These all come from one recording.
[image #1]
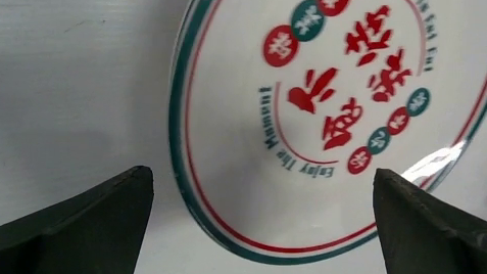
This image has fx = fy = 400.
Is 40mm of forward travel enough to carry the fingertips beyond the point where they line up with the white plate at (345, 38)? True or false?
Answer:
False
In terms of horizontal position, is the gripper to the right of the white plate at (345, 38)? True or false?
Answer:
False
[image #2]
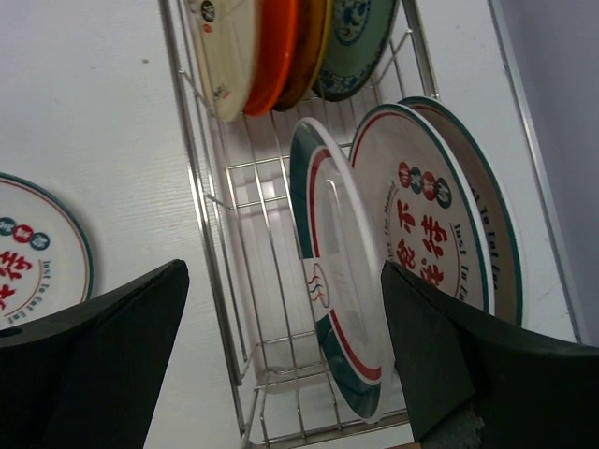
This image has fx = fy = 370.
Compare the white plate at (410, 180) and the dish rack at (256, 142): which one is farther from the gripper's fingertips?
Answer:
The dish rack
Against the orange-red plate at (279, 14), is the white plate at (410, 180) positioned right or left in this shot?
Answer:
Right
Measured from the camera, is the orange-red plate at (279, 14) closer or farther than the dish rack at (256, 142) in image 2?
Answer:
Closer
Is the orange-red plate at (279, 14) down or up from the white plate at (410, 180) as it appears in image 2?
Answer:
Up
